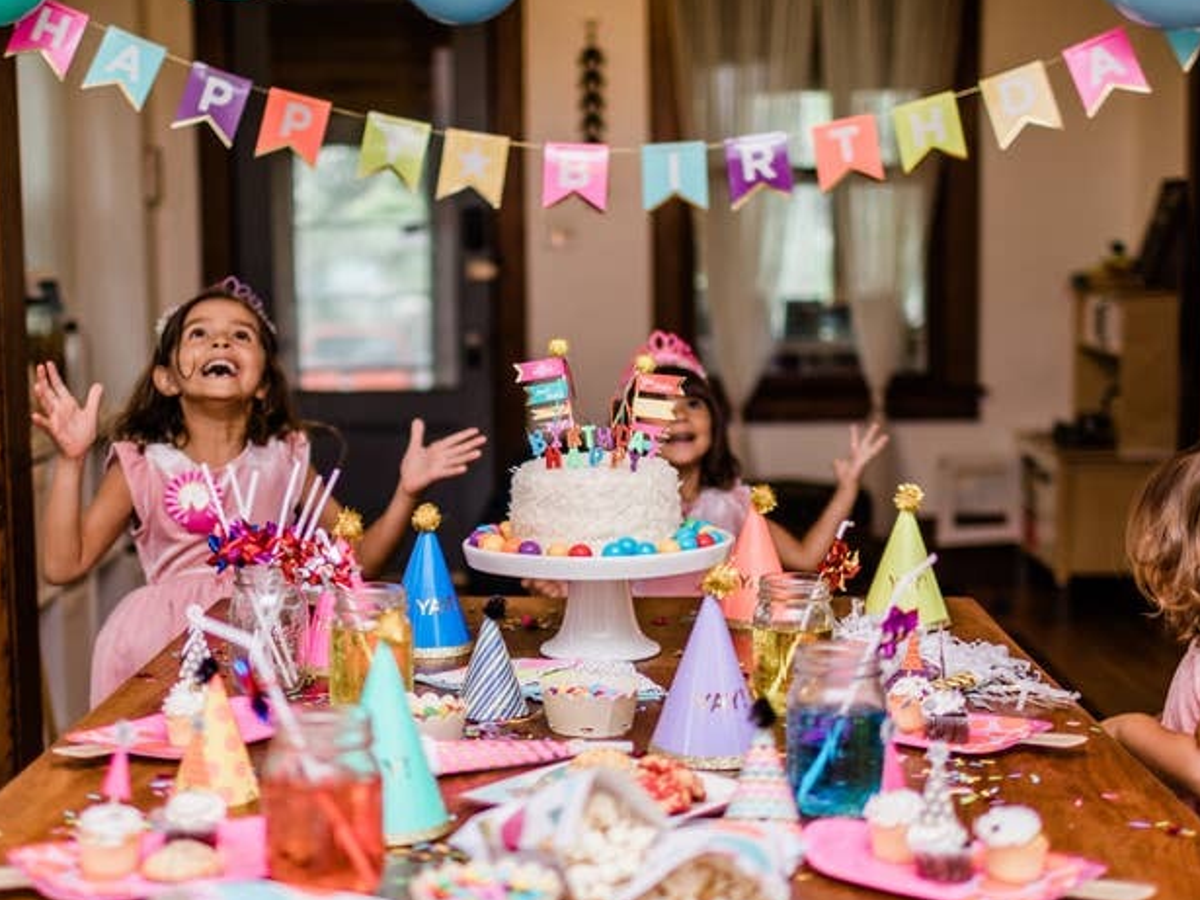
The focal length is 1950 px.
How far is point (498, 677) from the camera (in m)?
2.184
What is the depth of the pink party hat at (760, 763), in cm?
170.7
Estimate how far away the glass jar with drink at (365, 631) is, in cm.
209.6
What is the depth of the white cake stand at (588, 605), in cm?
253.1
